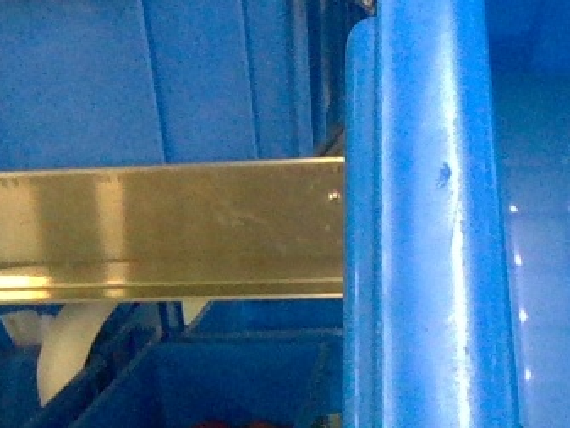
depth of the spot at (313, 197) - 45.7 centimeters
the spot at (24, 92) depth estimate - 52.1 centimeters
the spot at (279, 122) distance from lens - 49.7 centimeters
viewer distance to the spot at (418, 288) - 8.2 centimeters
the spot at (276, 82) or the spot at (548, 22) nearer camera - the spot at (548, 22)
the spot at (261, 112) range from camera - 49.4 centimeters
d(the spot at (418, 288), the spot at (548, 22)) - 20.9 centimeters
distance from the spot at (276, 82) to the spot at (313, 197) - 8.8 centimeters
